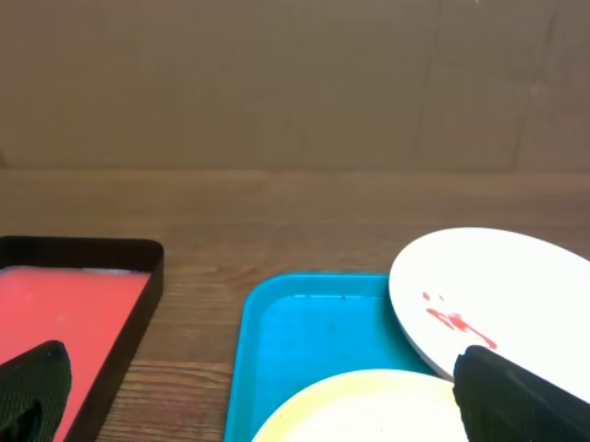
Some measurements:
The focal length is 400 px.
lateral offset of the tray at x=321, y=332 from the gripper fingers? Round it. Don't use digits.
Answer:
Five centimetres right.
What left-right shift would put the TCP in line with the white plate at x=491, y=289? Round it. Don't use digits.
Answer:
Twenty centimetres right.
Along the gripper's axis, how far is the white plate at x=491, y=289 ahead of the jaws? Round it. Don't use digits.
Answer:
Twenty-one centimetres.
Project the fingertip-to-tray at x=321, y=332 vector onto the approach axis: how long is it? Round it. Don't use digits.
Answer:
Eighteen centimetres.
